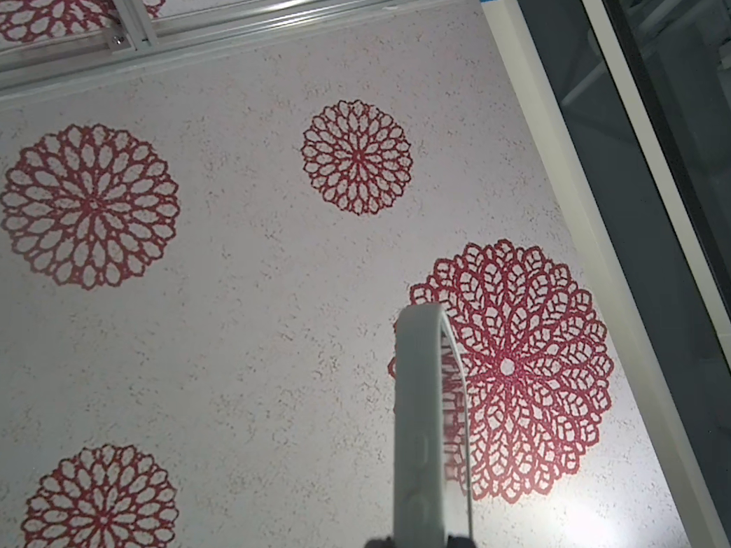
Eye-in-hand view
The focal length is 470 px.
Prompt: Tell me the distance between the camera and the spot at pixel x=514, y=257.
[a] 53.8 inches [b] 16.0 inches [c] 29.4 inches
Response: c

Prompt: What's the depth of the spot at pixel x=623, y=505 in this frame?
[a] 27.9 inches [b] 47.6 inches
Response: a

Prompt: Estimate the true distance between the spot at pixel x=1, y=240 and the spot at pixel x=623, y=505.
[a] 69.6 inches [b] 128.4 inches [c] 236.7 inches [d] 37.8 inches
Response: d

Prompt: I'm trying to figure out if the spot at pixel x=442, y=516 or the spot at pixel x=1, y=240 is closer to the camera. Which?
[a] the spot at pixel x=1, y=240 [b] the spot at pixel x=442, y=516
Response: b

Prompt: What's the spatial distance between the spot at pixel x=514, y=257 and the spot at pixel x=223, y=73?
[a] 13.9 inches [b] 20.0 inches
Response: b

Prompt: What depth does the camera see the spot at pixel x=161, y=271 at?
[a] 13.5 inches [b] 26.5 inches
Response: b

Prompt: How distant is the spot at pixel x=161, y=271 from the spot at pixel x=442, y=516?
[a] 25.8 inches [b] 2.5 inches [c] 11.8 inches [d] 5.4 inches
Response: a

